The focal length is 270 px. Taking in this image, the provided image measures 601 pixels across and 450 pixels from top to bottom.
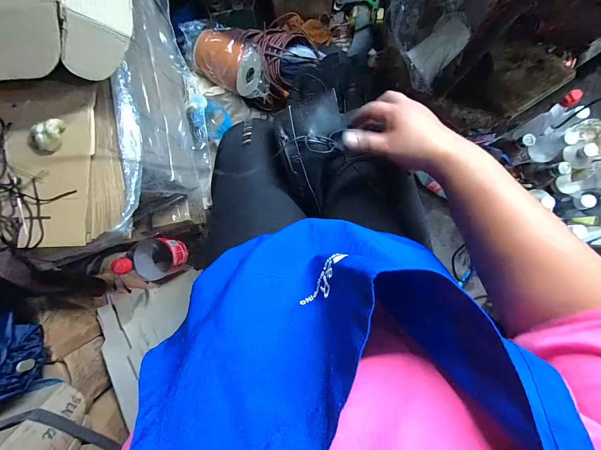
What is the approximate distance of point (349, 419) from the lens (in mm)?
136

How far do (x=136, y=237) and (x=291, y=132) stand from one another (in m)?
0.46

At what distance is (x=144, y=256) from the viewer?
600mm

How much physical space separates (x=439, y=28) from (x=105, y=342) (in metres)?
0.83

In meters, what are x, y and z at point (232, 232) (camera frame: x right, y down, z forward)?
(-0.095, 0.010, 0.369)

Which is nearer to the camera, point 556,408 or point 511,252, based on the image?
point 556,408

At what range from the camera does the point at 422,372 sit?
0.479ft

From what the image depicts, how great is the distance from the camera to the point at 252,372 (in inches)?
6.72

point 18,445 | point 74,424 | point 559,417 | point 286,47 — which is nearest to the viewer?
point 559,417

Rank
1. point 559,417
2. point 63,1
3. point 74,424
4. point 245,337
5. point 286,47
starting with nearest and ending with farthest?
point 559,417, point 245,337, point 63,1, point 74,424, point 286,47

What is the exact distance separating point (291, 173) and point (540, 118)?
0.69 metres

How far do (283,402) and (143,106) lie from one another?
18.23 inches

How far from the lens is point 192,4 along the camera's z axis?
788 millimetres

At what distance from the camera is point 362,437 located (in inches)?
5.12

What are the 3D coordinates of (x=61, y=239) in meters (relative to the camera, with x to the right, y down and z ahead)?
(-0.305, 0.018, 0.338)

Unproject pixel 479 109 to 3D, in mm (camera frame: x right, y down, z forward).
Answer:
(334, -217, 496)

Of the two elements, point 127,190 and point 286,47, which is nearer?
point 127,190

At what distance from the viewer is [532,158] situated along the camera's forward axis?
680mm

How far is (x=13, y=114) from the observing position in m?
0.35

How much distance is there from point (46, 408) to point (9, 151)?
1.197 ft

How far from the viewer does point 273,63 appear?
2.373 ft

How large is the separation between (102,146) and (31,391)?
0.39 meters

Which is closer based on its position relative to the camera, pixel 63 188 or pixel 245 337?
pixel 245 337
